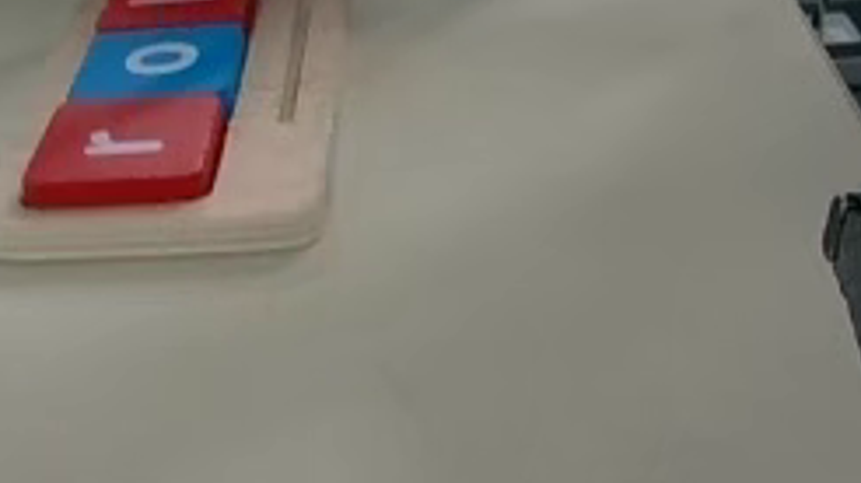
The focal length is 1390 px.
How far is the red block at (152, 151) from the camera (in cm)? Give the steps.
True span ~ 3.5 cm
Edge pixels: (34, 158), (222, 147)
Span in the image = sqrt((222 - 34)**2 + (158 - 147)**2) = 188 px
Depth = focal length * true span / span in the image = 1390 * 3.5 / 188 = 25.9 cm
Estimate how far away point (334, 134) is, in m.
0.26
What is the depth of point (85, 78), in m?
0.28
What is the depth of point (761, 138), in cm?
25.2
